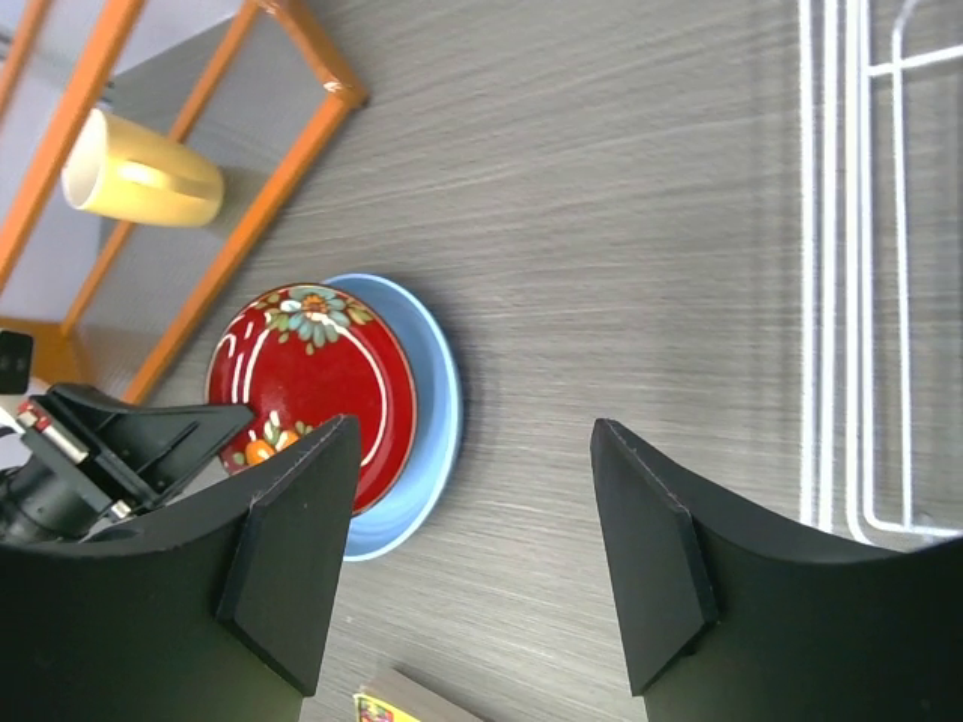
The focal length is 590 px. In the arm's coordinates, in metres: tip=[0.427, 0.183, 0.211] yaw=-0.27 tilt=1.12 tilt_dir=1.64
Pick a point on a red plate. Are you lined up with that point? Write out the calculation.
Red plate: pixel (309, 357)
Where the gripper would land, going straight down: (687, 437)
Error right in the picture ≈ -0.233 m
Error up in the picture ≈ 0.054 m
Picture right, in the arm's axes = (cos(yaw), sin(yaw)) = (cos(-0.27), sin(-0.27)) = (0.964, -0.267)
Picture up, in the arm's axes = (-sin(yaw), cos(yaw)) = (0.267, 0.964)
Move = error right × picture right + error up × picture up = -0.233 × (0.964, -0.267) + 0.054 × (0.267, 0.964) = (-0.210, 0.114) m
Goal = tip + move = (0.427, 0.183) + (-0.210, 0.114) = (0.217, 0.297) m
Length of the move = √((-0.210)² + 0.114²) = 0.239 m
Lined up (within 0.02 m)? 0.239 ≥ 0.02, so no
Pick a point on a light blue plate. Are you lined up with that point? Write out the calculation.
Light blue plate: pixel (396, 518)
Where the gripper would land, going straight down: (687, 437)
Error right in the picture ≈ -0.185 m
Error up in the picture ≈ -0.052 m
Picture right, in the arm's axes = (cos(yaw), sin(yaw)) = (cos(-0.27), sin(-0.27)) = (0.964, -0.267)
Picture up, in the arm's axes = (-sin(yaw), cos(yaw)) = (0.267, 0.964)
Move = error right × picture right + error up × picture up = -0.185 × (0.964, -0.267) + (-0.052) × (0.267, 0.964) = (-0.192, -0.001) m
Goal = tip + move = (0.427, 0.183) + (-0.192, -0.001) = (0.235, 0.182) m
Length of the move = √((-0.192)² + (-0.001)²) = 0.192 m
Lined up (within 0.02 m)? 0.192 ≥ 0.02, so no
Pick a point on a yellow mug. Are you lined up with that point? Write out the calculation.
Yellow mug: pixel (125, 172)
Where the gripper would land, going straight down: (687, 437)
Error right in the picture ≈ -0.365 m
Error up in the picture ≈ 0.194 m
Picture right, in the arm's axes = (cos(yaw), sin(yaw)) = (cos(-0.27), sin(-0.27)) = (0.964, -0.267)
Picture up, in the arm's axes = (-sin(yaw), cos(yaw)) = (0.267, 0.964)
Move = error right × picture right + error up × picture up = -0.365 × (0.964, -0.267) + 0.194 × (0.267, 0.964) = (-0.300, 0.284) m
Goal = tip + move = (0.427, 0.183) + (-0.300, 0.284) = (0.127, 0.467) m
Length of the move = √((-0.300)² + 0.284²) = 0.413 m
Lined up (within 0.02 m)? 0.413 ≥ 0.02, so no
